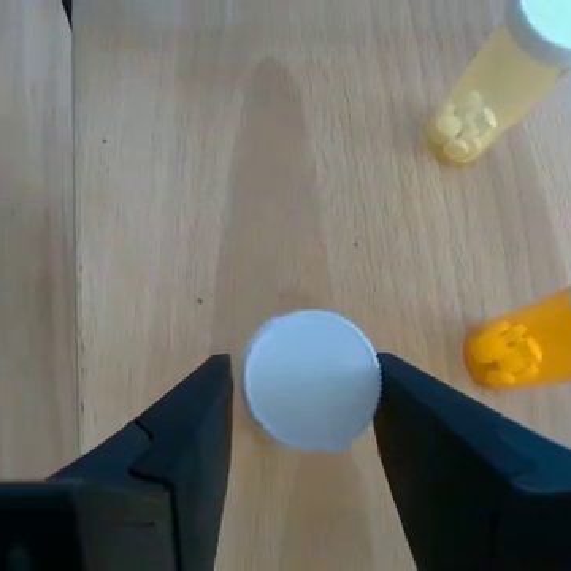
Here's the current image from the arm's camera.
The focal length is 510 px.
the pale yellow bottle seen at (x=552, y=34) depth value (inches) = 5.1
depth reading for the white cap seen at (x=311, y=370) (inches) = 3.7
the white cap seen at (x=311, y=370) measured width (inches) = 1.0
